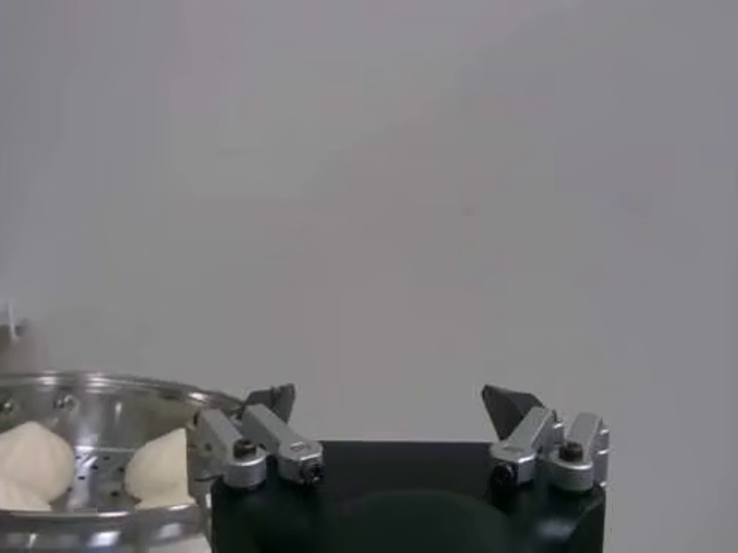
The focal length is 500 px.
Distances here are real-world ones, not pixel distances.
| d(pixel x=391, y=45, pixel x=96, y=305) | 61.3 cm |
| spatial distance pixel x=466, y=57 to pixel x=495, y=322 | 33.2 cm |
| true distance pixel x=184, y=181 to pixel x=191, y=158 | 3.7 cm |
